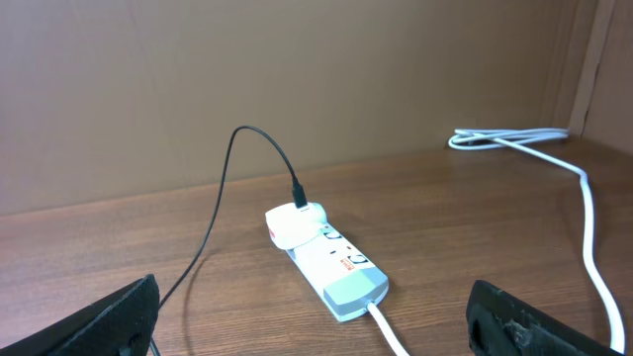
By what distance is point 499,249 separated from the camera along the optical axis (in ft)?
1.189

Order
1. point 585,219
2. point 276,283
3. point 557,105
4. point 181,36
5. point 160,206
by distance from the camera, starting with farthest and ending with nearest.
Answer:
1. point 557,105
2. point 160,206
3. point 181,36
4. point 585,219
5. point 276,283

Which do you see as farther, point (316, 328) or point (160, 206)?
point (160, 206)

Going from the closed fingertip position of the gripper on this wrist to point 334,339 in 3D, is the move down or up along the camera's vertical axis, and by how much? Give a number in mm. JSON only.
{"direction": "down", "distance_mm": 112}

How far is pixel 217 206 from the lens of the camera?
515 mm

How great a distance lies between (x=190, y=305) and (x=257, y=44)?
1.363 feet

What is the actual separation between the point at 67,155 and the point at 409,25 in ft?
2.193

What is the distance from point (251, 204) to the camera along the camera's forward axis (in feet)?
1.773

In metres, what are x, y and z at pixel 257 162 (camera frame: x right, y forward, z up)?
(-0.110, 0.635, 0.029)

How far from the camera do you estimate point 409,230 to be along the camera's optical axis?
1.369 feet

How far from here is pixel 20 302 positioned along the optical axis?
39.5cm

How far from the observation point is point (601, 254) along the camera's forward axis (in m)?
0.335

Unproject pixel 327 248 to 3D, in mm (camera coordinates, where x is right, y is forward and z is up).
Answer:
(17, 365, -81)

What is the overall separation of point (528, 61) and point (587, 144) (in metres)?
0.182

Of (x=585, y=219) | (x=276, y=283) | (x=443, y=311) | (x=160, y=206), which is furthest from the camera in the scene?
(x=160, y=206)

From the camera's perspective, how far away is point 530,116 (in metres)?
0.636

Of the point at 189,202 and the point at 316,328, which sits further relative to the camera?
the point at 189,202

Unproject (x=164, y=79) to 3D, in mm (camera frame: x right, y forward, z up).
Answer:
(-258, 555, 170)

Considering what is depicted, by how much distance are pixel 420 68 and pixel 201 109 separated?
0.406m

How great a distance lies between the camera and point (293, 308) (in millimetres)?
328

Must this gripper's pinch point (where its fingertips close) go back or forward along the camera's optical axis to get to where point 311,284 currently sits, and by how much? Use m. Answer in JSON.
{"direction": "forward", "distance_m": 0.255}

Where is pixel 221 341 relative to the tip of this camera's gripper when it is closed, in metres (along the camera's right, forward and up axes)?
(-0.087, 0.208, -0.121)

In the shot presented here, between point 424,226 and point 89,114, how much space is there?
0.595 m

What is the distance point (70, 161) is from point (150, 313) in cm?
66.4

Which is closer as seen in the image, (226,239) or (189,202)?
(226,239)

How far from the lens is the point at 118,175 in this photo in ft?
2.046

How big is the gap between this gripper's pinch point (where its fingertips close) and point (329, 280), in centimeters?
23.9
